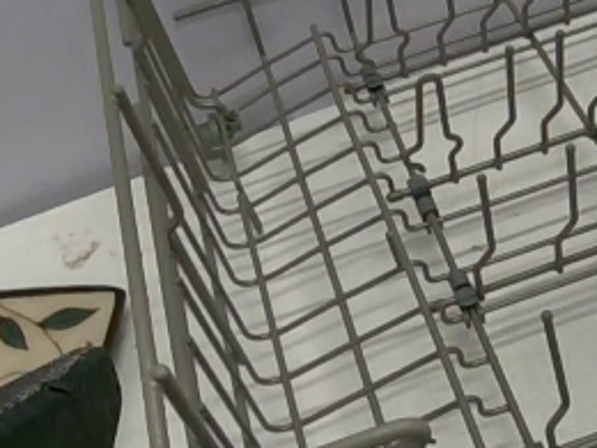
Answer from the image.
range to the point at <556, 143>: 53.6 centimetres.
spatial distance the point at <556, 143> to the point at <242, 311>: 21.3 centimetres.
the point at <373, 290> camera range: 50.5 centimetres.
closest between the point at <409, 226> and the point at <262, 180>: The point at <409, 226>.
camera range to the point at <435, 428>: 43.9 centimetres.
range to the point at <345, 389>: 46.8 centimetres.
